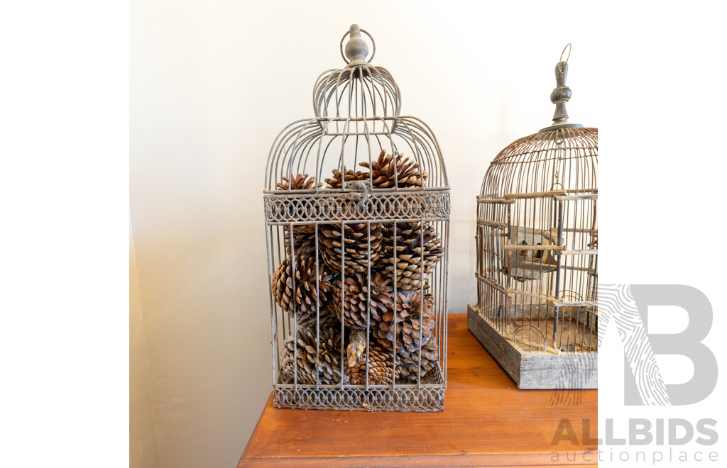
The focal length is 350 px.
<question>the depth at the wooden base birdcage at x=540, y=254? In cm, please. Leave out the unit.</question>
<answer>59.7</answer>
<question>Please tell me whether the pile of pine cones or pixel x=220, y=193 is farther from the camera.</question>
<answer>pixel x=220, y=193</answer>
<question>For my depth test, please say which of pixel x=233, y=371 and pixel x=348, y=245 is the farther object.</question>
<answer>pixel x=233, y=371</answer>
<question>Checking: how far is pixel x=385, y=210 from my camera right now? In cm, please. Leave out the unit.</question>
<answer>46.0</answer>
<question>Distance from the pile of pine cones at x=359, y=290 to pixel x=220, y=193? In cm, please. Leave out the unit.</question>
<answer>44.5</answer>
